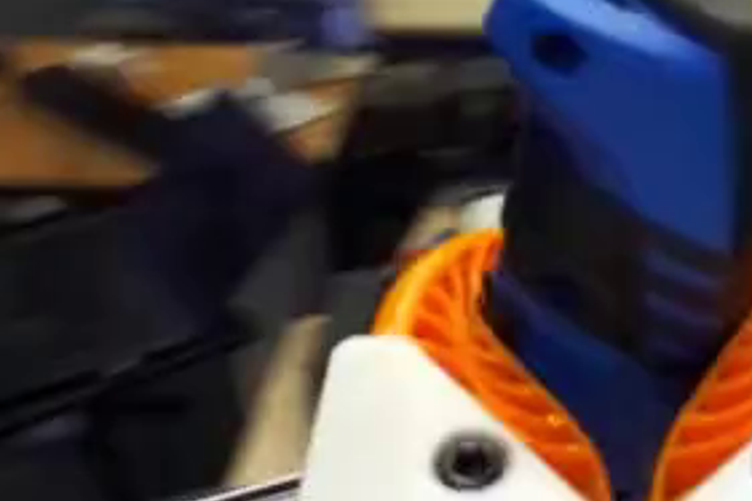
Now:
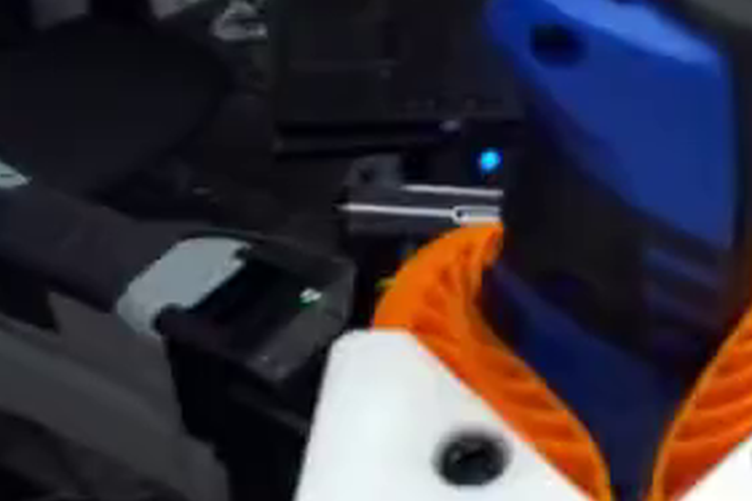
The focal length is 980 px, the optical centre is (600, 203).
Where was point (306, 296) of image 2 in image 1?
out of view
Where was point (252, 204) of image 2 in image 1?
out of view
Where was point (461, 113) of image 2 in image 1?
[122, 355]
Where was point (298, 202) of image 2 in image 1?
out of view
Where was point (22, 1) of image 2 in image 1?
out of view
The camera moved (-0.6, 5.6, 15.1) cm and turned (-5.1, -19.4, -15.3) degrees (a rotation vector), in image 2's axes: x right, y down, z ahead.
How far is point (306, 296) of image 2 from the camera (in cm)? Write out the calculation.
Same point in image 1: out of view, so can't triangulate
Estimated depth ≈ 40.1 cm
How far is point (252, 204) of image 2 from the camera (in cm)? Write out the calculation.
Same point in image 1: out of view, so can't triangulate
Estimated depth ≈ 208.5 cm
